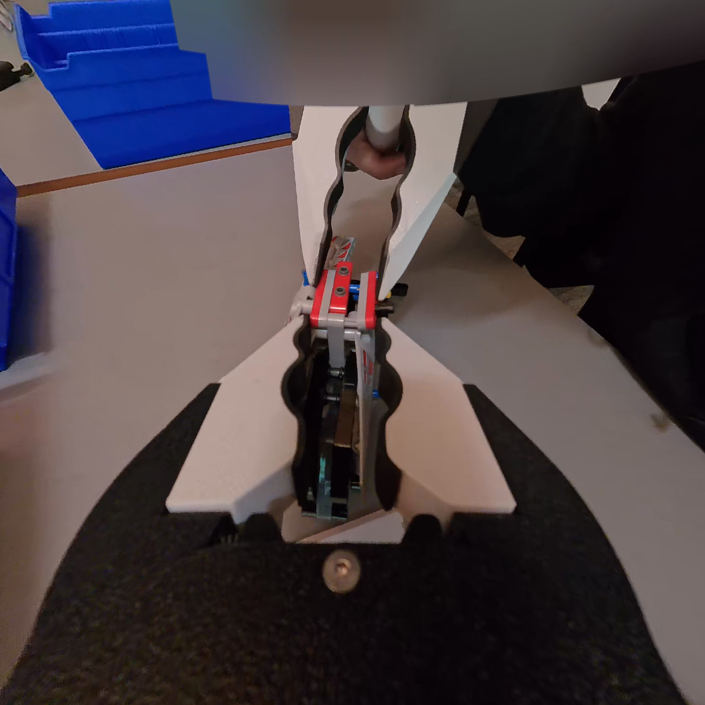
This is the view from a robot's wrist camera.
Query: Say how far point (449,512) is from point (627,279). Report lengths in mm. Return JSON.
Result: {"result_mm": 288}
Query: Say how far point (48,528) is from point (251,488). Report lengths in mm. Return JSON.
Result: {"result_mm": 194}
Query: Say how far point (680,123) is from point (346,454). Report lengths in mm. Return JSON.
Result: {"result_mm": 302}
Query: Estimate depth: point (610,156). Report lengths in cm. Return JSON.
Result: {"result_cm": 26.2}
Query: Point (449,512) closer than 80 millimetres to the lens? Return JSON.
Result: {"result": true}
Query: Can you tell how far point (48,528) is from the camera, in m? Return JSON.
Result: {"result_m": 0.170}
